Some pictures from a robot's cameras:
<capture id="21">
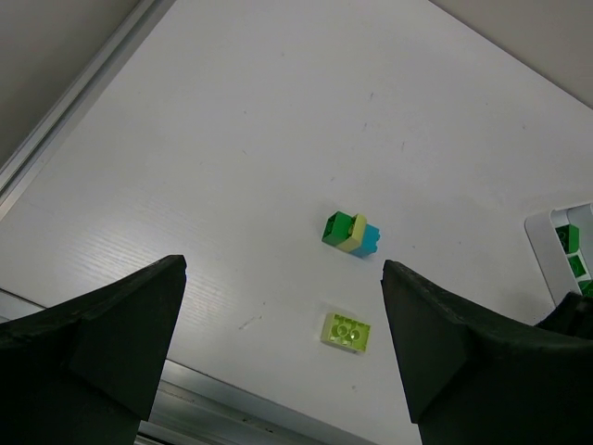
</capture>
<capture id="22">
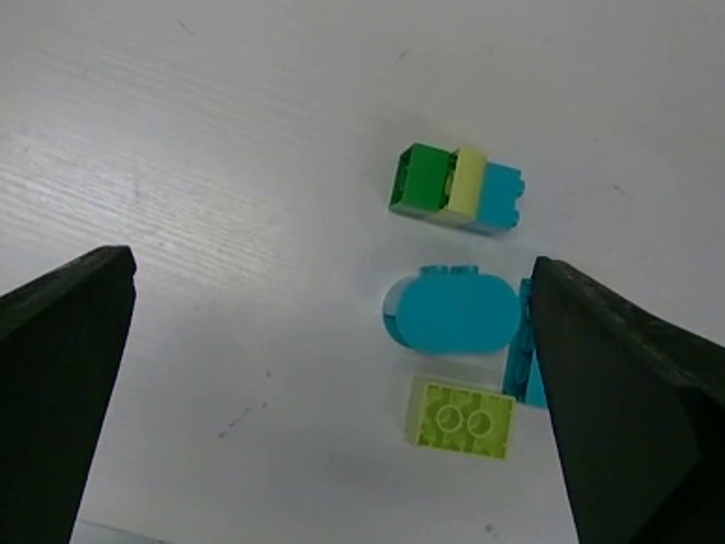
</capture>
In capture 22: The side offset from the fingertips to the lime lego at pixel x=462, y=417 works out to 5.7cm to the right.
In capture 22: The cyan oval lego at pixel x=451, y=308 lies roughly 21.6cm from the fingertips.
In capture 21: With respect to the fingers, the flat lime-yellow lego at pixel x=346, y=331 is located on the right.
